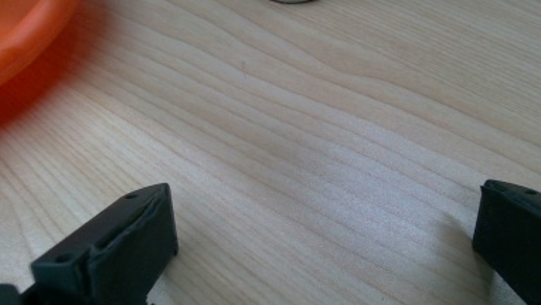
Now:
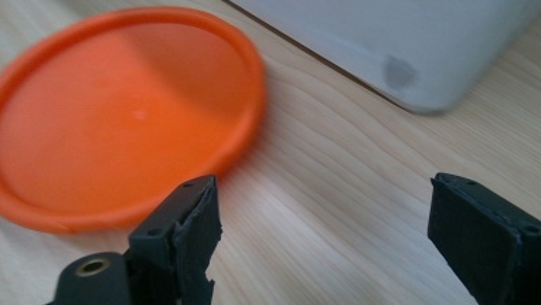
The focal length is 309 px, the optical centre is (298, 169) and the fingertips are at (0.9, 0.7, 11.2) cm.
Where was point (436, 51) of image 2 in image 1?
out of view
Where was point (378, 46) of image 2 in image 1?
out of view
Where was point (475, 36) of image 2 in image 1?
out of view
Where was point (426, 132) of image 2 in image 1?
[300, 21]
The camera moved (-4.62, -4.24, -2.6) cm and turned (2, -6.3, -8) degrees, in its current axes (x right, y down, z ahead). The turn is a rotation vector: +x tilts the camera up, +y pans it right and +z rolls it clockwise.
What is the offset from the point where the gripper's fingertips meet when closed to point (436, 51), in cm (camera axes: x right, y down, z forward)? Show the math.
Match in image 1: out of view, so can't triangulate
Estimated depth: about 14.1 cm
Right of the camera = (x - centre x) * depth / focal length = (436 - 298) * 14.1 / 309 = 6.3 cm
Down from the camera = (y - centre y) * depth / focal length = (51 - 169) * 14.1 / 309 = -5.4 cm
Offset = (right, down, depth) - fingertips = (6.3, -5.4, 14.1) - (0.9, 0.7, 11.2) = (5.4, -6.1, 2.9) cm
Between the fingers? no
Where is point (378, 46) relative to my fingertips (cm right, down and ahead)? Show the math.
Match in image 1: out of view, so can't triangulate
Estimated depth: about 15.8 cm
Right of the camera = (x - centre x) * depth / focal length = (378 - 298) * 15.8 / 309 = 4.1 cm
Down from the camera = (y - centre y) * depth / focal length = (46 - 169) * 15.8 / 309 = -6.3 cm
Offset = (right, down, depth) - fingertips = (4.1, -6.3, 15.8) - (0.9, 0.7, 11.2) = (3.2, -7.0, 4.6) cm
Between the fingers? no
